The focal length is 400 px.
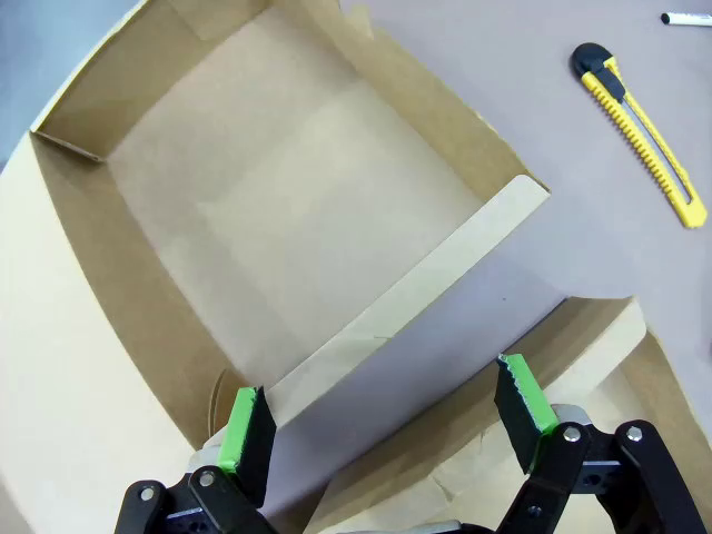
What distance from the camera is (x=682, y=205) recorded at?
212 mm

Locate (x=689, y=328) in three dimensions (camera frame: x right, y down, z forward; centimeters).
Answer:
(23.4, 3.9, 21.3)

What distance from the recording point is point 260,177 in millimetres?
254

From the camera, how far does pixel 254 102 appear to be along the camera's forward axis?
258mm

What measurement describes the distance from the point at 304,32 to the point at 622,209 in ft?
0.83

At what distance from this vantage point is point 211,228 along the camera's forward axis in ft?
0.84

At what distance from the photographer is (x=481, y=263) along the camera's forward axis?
23.4 cm

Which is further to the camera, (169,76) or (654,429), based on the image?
(169,76)

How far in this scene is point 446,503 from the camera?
14.5 cm

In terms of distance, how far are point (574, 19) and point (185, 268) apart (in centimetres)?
34.3

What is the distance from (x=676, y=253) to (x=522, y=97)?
0.503ft

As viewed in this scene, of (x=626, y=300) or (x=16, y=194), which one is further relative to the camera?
(x=16, y=194)

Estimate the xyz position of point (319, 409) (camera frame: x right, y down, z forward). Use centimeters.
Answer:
(-2.3, 8.5, 24.2)

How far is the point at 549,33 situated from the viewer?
0.773 feet

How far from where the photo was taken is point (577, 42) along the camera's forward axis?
0.23m

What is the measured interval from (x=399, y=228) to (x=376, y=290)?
1.57 inches

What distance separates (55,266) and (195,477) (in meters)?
0.16

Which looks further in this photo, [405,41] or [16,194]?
[405,41]

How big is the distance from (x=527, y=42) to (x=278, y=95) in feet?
0.60

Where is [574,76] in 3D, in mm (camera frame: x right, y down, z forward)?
(154, -139, 232)

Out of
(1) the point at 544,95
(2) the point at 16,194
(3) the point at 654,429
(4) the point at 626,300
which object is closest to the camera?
(3) the point at 654,429

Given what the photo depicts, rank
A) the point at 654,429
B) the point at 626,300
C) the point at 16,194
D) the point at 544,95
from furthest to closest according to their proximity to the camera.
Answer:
the point at 544,95 > the point at 16,194 > the point at 626,300 > the point at 654,429

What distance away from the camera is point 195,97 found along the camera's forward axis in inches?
10.39
